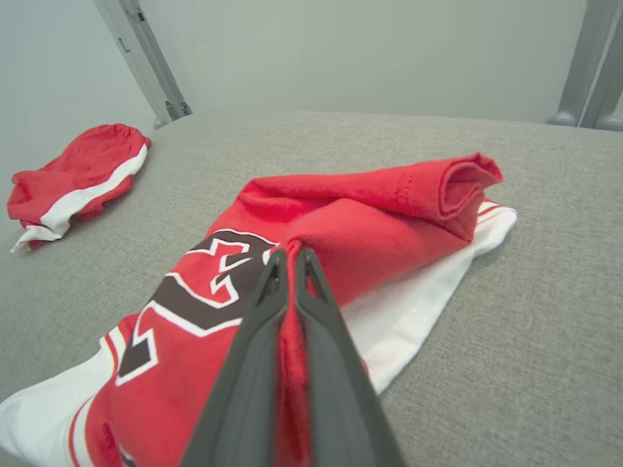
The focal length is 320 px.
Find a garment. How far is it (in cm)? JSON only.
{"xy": [60, 191], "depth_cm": 36.8}
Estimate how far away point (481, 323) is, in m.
0.168
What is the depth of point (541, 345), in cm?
15.3
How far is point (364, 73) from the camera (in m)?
0.640
